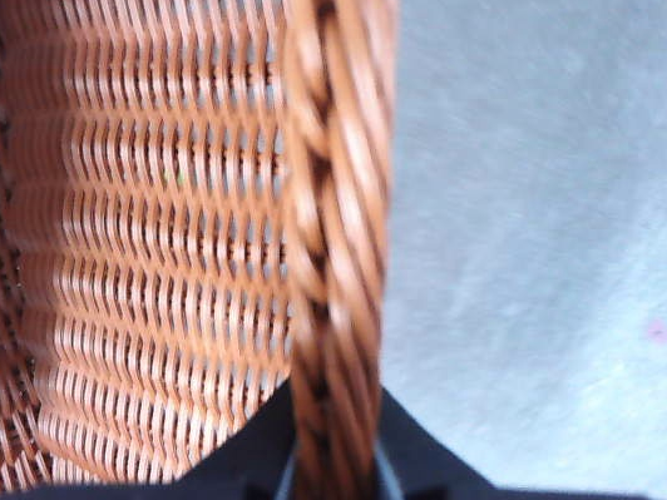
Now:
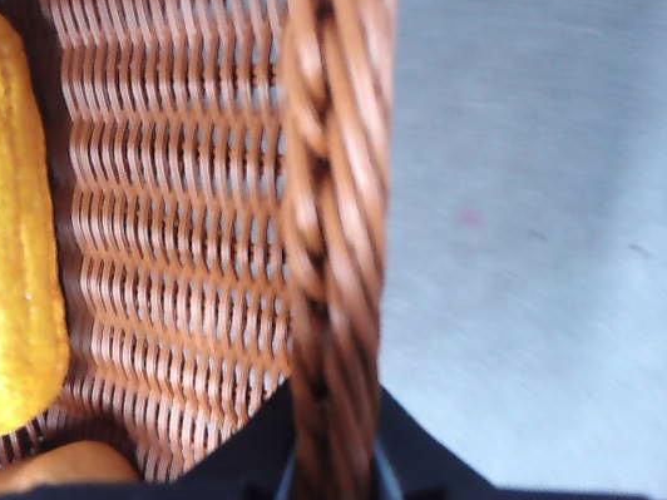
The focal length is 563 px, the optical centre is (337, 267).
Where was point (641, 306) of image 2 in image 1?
out of view
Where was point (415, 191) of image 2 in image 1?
[593, 284]
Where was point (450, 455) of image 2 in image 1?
on the gripper
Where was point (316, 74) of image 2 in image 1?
moved
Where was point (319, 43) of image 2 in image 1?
moved
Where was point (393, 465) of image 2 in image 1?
on the gripper
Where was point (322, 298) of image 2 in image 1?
moved
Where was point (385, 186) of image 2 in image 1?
moved
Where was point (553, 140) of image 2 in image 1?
out of view
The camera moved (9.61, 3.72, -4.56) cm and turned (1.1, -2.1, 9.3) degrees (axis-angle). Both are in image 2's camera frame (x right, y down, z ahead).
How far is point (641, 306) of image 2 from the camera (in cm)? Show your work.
Same point in image 1: out of view, so can't triangulate
Depth by eye: about 31.8 cm
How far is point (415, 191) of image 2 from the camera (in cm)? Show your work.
Same point in image 1: (593, 284)
Lens distortion: small
Corrected for the turn = (593, 284) rotated by (-1.1, 2.1, -9.3) degrees = (619, 251)
Disparity in x = 619 - 415 = 204 px
Pixels from centre = 619 - 337 = 282 px
Depth = (focal length * move right - pixels from centre * move ahead) / disparity = (563 * 9.61 - 282 * (-4.56)) / 204 = (5410.43 - (-1285.92)) / 204 = 6696.35 / 204 = 32.8 cm
